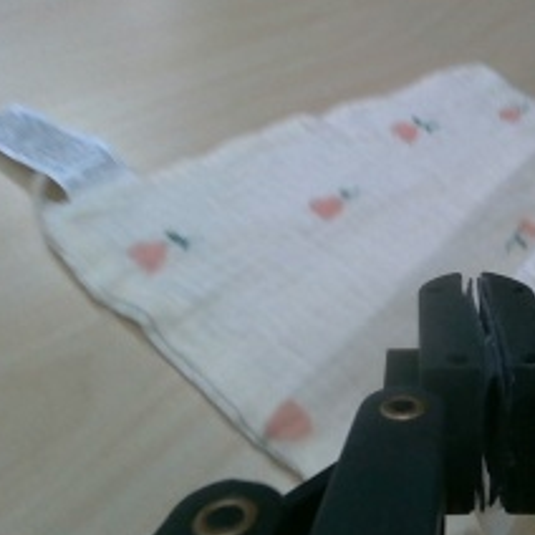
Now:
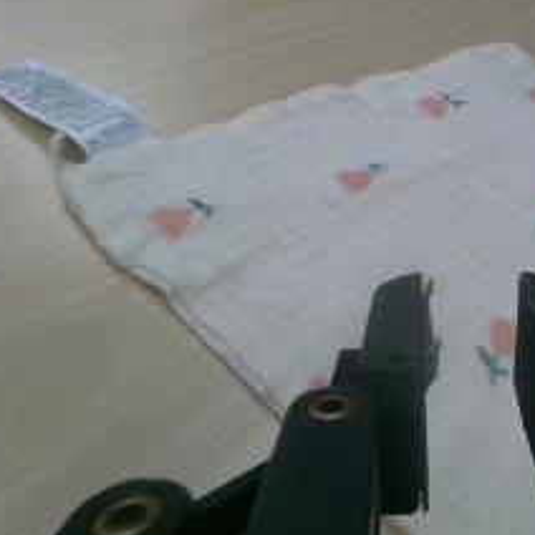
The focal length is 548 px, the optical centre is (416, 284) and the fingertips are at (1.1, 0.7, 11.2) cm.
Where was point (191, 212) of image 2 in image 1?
[168, 246]
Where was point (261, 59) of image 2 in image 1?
[238, 92]
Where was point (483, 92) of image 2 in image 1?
[455, 114]
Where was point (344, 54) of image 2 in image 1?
[321, 82]
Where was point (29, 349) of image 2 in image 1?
[14, 387]
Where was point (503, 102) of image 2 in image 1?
[475, 124]
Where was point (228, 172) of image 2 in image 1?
[204, 205]
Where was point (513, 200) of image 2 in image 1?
[482, 220]
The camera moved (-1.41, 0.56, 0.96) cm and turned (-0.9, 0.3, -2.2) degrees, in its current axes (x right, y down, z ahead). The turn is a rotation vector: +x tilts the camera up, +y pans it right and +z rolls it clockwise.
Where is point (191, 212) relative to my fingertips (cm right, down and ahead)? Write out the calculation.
Same point in image 1: (168, 246)
Lens distortion: small
Corrected for the turn = (168, 246) rotated by (0.9, -0.3, 2.2) degrees = (166, 228)
Disparity in x = 166 - 191 = -25 px
Pixels from centre = 166 - 416 = -250 px
Depth = (focal length * move right - pixels from centre * move ahead) / disparity = (548 * (-1.41) - (-250) * 0.96) / (-25) = (-772.68 - (-240)) / (-25) = -532.68 / (-25) = 21.3 cm
Right of the camera = (x - centre x) * depth / focal length = (191 - 416) * 21.3 / 548 = -8.7 cm
Down from the camera = (y - centre y) * depth / focal length = (212 - 284) * 21.3 / 548 = -2.8 cm
Offset = (right, down, depth) - fingertips = (-8.7, -2.8, 21.3) - (1.1, 0.7, 11.2) = (-9.8, -3.5, 10.1) cm
Between the fingers? no
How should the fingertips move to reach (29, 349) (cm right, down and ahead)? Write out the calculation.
Same point in image 1: (14, 387)
Lens distortion: small
Corrected for the turn = (14, 387) rotated by (0.9, -0.3, 2.2) degrees = (7, 363)
Disparity in x = 7 - 29 = -22 px
Pixels from centre = 7 - 416 = -409 px
Depth = (focal length * move right - pixels from centre * move ahead) / disparity = (548 * (-1.41) - (-409) * 0.96) / (-22) = (-772.68 - (-392.64)) / (-22) = -380.04 / (-22) = 17.3 cm
Right of the camera ≈ -12.4 cm
Down from the camera ≈ 2.1 cm
Offset = (right, down, depth) - fingertips = (-12.4, 2.1, 17.3) - (1.1, 0.7, 11.2) = (-13.5, 1.4, 6.1) cm
Between the fingers? no
